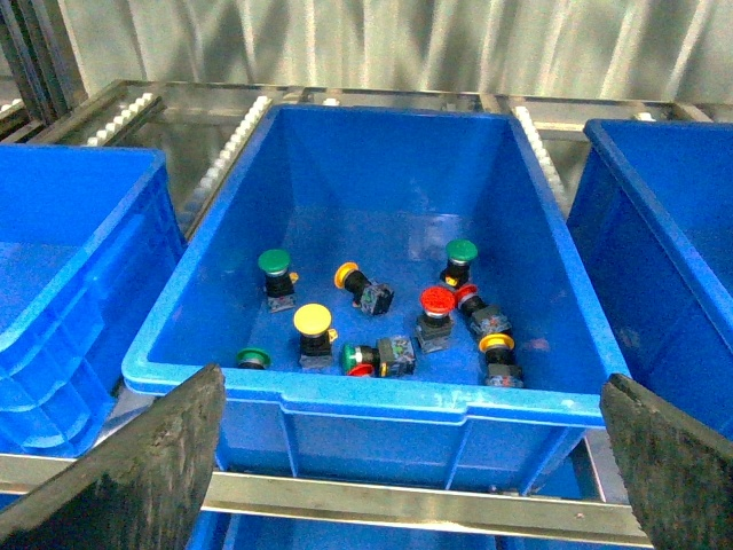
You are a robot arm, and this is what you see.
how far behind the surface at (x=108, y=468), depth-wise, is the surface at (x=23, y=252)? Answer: Approx. 580 millimetres
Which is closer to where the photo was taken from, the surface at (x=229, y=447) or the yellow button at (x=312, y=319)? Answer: The surface at (x=229, y=447)
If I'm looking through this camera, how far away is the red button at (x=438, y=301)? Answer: Approx. 516 millimetres
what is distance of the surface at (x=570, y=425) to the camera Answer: Approx. 303 millimetres
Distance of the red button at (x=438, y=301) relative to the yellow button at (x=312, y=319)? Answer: Approx. 142 millimetres
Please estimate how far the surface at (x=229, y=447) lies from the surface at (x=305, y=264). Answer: Approx. 314 millimetres
